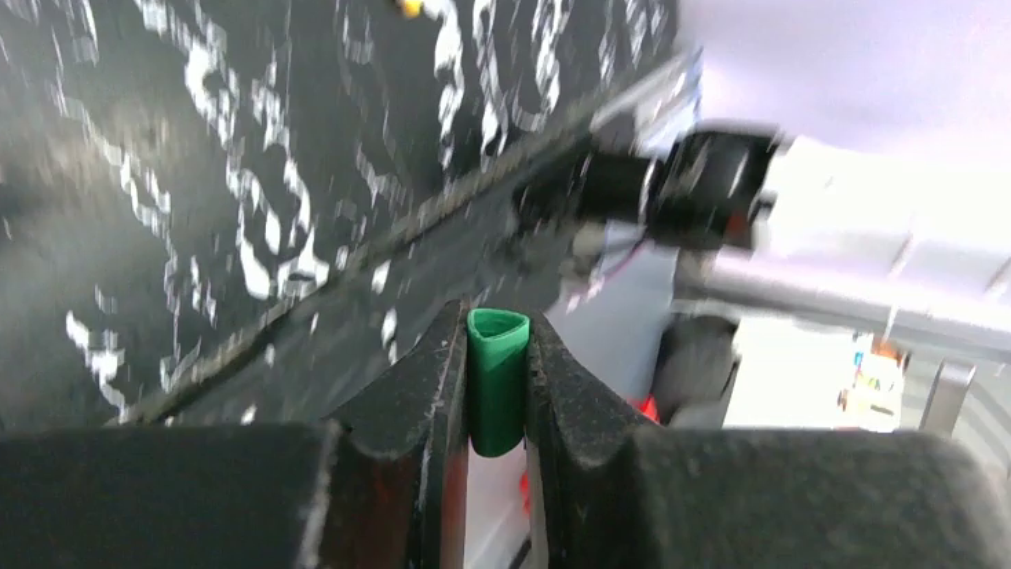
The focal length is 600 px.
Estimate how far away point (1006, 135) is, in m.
0.550
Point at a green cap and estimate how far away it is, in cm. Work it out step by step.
Position in the image: (496, 390)
Endpoints: (498, 309), (498, 456)
Apparent span = 456 - 309 = 147 px
Actual span ≈ 3.0 cm
Distance = focal length · actual span / apparent span = 600 · 3.0 / 147 = 12.2 cm
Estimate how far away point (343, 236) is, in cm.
29.1
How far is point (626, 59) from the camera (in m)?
0.527
